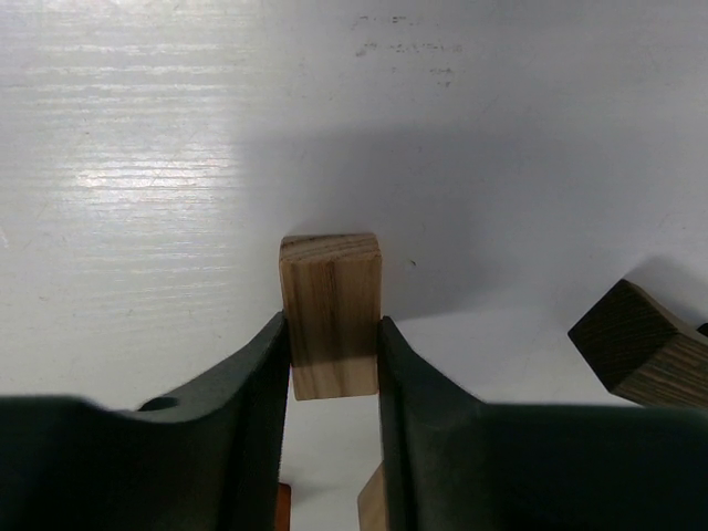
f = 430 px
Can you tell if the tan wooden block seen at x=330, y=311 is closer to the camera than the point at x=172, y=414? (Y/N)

N

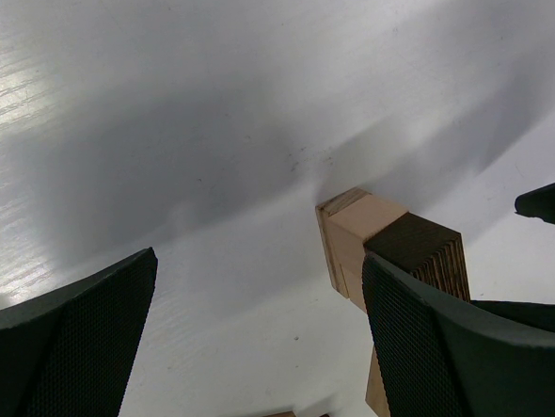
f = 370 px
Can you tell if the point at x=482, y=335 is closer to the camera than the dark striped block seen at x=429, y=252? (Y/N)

Y

